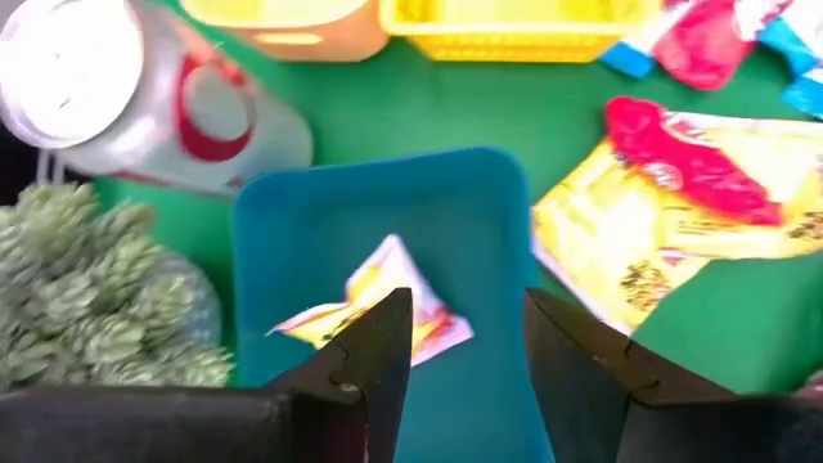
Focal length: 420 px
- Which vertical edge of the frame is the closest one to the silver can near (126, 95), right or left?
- left
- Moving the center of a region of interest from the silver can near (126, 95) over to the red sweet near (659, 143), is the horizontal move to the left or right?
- right
